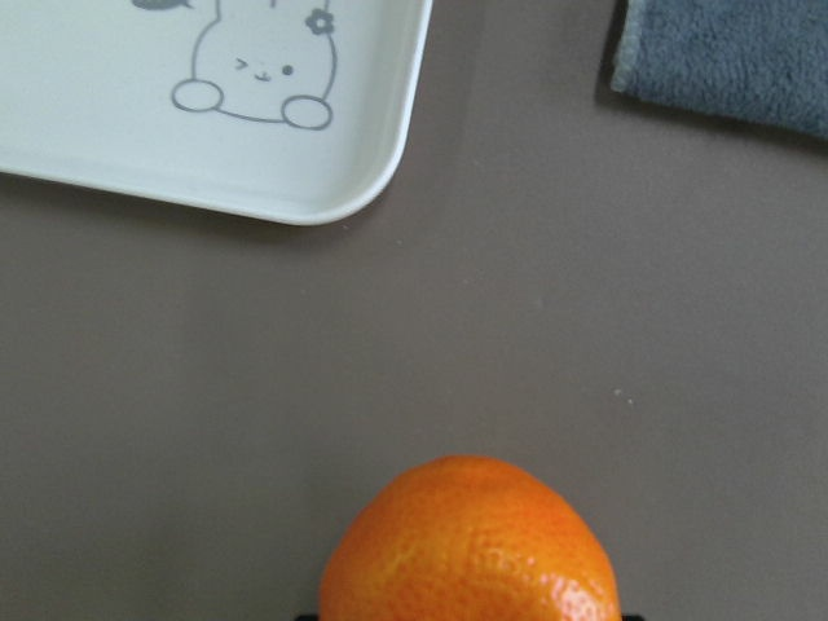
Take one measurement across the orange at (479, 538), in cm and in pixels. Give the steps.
Physical span ~ 6.2 cm
Edges: (343, 538), (597, 538)
Span in the image = 597 - 343 = 254 px
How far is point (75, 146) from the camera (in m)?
0.222
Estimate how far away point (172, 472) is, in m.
0.210
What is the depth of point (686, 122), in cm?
20.2
